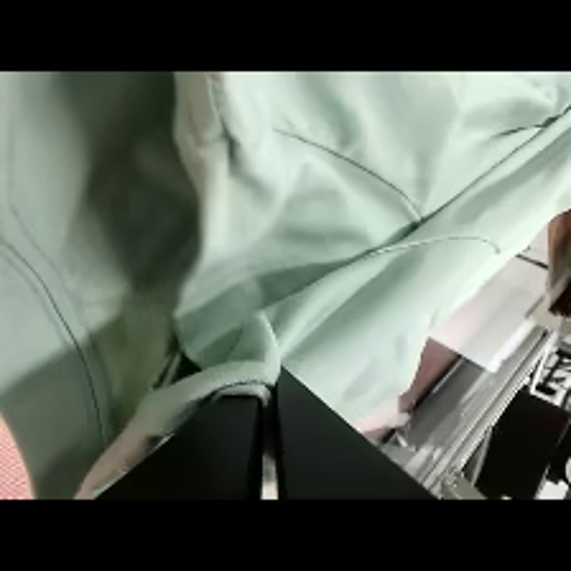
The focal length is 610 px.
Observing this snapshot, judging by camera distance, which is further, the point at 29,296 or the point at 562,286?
the point at 562,286

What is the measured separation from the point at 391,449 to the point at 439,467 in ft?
0.428

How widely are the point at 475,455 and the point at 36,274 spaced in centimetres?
68.5

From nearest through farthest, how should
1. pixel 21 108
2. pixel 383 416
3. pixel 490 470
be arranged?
pixel 21 108 < pixel 383 416 < pixel 490 470

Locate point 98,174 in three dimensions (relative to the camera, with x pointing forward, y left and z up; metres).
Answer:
(0.200, 0.055, 0.040)

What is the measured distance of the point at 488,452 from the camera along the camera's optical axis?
2.579ft

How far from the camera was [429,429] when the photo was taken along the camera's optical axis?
23.57 inches

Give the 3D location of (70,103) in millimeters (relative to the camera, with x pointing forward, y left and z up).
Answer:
(178, 57, 56)

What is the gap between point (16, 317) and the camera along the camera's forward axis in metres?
0.197

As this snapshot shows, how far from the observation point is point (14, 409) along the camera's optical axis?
8.24 inches

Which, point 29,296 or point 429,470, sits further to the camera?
point 429,470

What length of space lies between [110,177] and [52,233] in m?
0.027

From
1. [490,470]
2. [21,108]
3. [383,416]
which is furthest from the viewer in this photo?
[490,470]

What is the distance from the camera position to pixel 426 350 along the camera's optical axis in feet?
1.808

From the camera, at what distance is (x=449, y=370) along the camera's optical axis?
2.088 feet

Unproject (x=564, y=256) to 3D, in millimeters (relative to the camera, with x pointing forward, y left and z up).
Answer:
(816, -398, 53)

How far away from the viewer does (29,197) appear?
0.184m

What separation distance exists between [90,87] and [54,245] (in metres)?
0.052

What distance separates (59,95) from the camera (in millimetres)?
175

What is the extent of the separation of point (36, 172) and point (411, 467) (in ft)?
1.663

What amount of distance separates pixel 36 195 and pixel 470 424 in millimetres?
646

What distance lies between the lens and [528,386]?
32.37 inches

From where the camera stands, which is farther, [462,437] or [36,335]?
[462,437]
